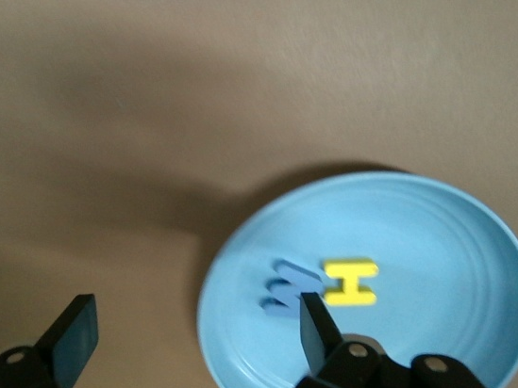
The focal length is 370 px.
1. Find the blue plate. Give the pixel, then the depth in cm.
(x=447, y=241), 21.9 cm
